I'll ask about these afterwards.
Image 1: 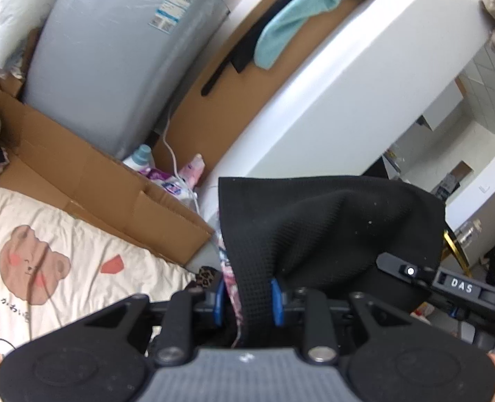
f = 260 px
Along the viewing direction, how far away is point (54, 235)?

55.9 cm.

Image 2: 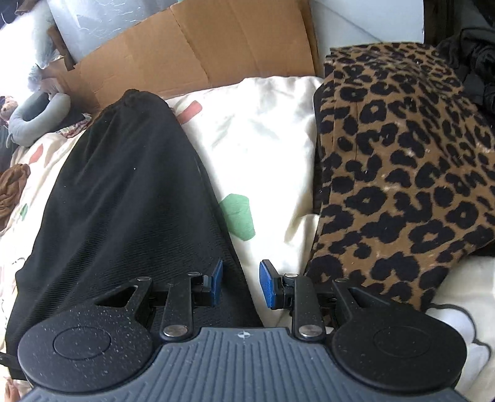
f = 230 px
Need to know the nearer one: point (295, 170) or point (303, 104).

Point (295, 170).

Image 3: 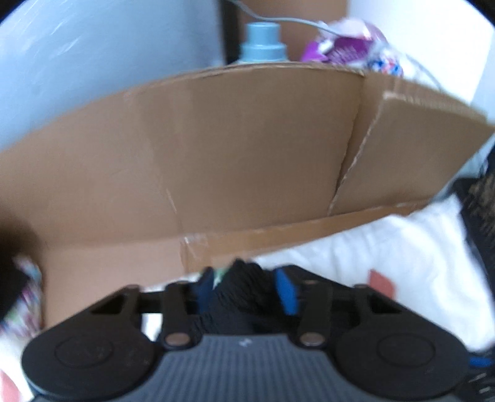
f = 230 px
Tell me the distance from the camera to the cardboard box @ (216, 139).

22.8 cm.

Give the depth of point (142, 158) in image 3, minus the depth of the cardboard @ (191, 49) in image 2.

-13.5 cm.

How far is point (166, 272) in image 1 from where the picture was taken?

72.6 cm.

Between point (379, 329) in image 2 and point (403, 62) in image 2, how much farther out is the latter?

13.2 cm.

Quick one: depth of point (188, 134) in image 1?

89.1 cm.

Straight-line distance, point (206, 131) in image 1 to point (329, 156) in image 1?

46.4 cm.

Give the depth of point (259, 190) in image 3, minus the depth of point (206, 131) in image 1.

-59.0 cm.

